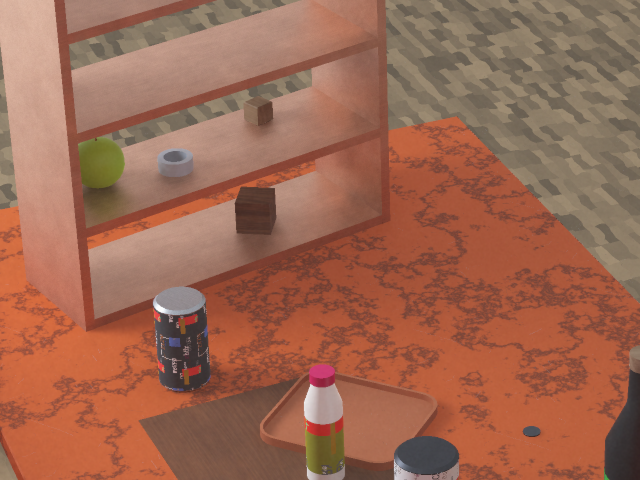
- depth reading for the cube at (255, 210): 3.33 m
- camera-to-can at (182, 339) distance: 2.99 m
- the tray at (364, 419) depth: 2.96 m
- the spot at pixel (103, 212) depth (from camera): 3.13 m
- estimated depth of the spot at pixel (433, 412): 2.95 m
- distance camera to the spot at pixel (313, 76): 3.43 m
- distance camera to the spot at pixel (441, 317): 3.17 m
